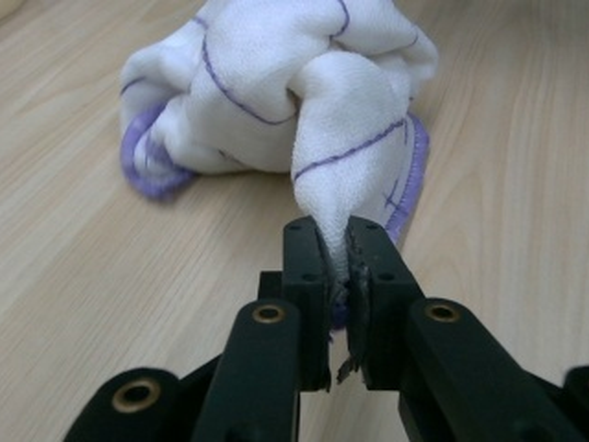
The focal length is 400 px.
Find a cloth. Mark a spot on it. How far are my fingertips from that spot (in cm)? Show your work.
Where the fingertips would meet: pixel (332, 247), depth ≈ 11.4 cm
Cloth: pixel (275, 87), depth ≈ 10.3 cm
Ahead = object depth - fingertip depth = 10.3 - 11.4 = -1.1 cm
Right of the fingertips ≈ -1.6 cm
Down from the fingertips ≈ -4.2 cm
Distance = √(ahead² + right² + down²) = √((-1.1)² + (-1.6)² + (-4.2)²) = 4.6 cm
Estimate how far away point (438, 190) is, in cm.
16.4
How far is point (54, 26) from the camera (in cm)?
22.4
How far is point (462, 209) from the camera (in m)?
0.159
